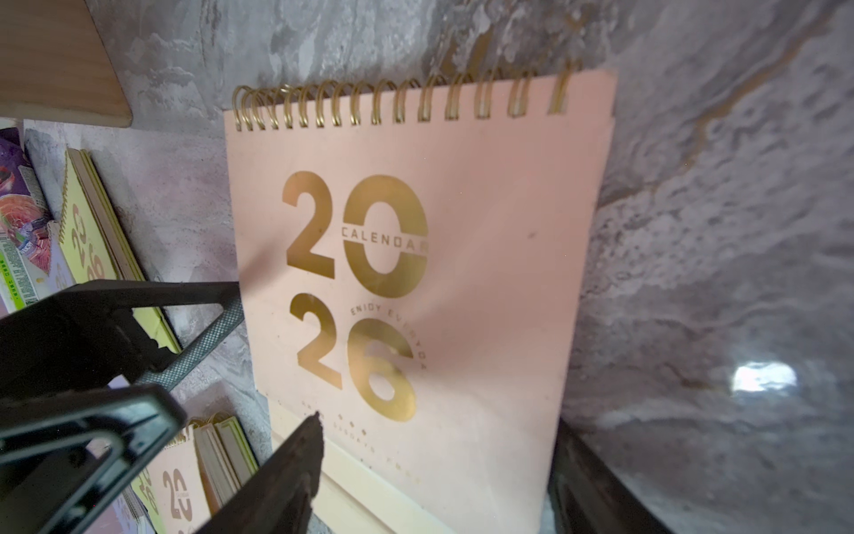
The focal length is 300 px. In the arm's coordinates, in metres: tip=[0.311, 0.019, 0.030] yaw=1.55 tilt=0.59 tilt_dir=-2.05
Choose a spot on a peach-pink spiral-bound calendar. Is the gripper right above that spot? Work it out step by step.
Peach-pink spiral-bound calendar: pixel (413, 197)
Spot straight below the gripper: (441, 417)
Gap right in the image ≈ -0.010 m
Gap up in the image ≈ 0.068 m
Image right, in the arm's axes = (cos(yaw), sin(yaw)) = (cos(1.55), sin(1.55)) = (0.021, 1.000)
Image up, in the arm's axes = (-sin(yaw), cos(yaw)) = (-1.000, 0.021)
Move = gap right × image right + gap up × image up = -0.010 × (0.021, 1.000) + 0.068 × (-1.000, 0.021) = (-0.068, -0.009) m
New position = tip + move = (0.311, 0.019) + (-0.068, -0.009) = (0.243, 0.010) m
Distance to move = √((-0.068)² + (-0.009)²) = 0.069 m
Lined up (within 0.02 m)? 0.069 ≥ 0.02, so no
